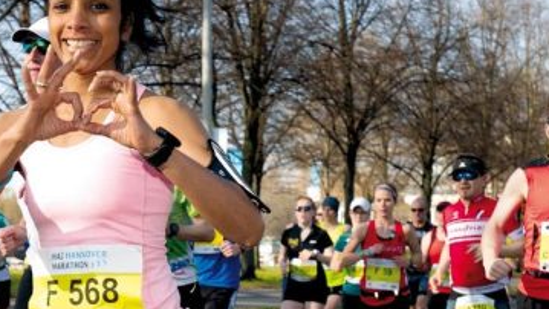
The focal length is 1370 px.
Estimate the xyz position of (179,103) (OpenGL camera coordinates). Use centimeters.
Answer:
(-24, 13, -341)

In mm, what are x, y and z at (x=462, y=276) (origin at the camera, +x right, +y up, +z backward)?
(1413, -914, -10383)

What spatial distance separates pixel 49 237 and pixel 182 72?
25224mm

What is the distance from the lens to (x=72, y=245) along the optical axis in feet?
11.0

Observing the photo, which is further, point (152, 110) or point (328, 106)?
point (328, 106)

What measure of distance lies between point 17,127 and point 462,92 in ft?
123

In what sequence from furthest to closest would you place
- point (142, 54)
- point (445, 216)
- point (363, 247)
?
1. point (363, 247)
2. point (445, 216)
3. point (142, 54)

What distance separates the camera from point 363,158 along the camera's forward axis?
44.7 m

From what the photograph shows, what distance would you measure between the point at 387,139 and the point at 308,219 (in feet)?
86.9

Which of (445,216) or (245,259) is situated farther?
(245,259)

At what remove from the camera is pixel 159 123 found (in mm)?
3331

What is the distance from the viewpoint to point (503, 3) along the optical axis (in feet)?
155

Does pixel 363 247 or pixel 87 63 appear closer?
pixel 87 63

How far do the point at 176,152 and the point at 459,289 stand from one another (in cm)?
744

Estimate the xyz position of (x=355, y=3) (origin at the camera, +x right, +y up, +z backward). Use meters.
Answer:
(2.17, 4.04, -36.77)

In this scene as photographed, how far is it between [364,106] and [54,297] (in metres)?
33.0

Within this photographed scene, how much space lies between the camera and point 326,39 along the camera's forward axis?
110 ft

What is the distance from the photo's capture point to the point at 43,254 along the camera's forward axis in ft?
11.2

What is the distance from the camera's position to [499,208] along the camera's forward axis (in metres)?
7.93

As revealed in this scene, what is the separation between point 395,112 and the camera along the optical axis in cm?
3772

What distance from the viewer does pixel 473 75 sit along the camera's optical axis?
41109mm

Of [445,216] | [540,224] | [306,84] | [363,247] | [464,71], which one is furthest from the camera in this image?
[464,71]

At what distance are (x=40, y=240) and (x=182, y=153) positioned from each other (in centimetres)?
48
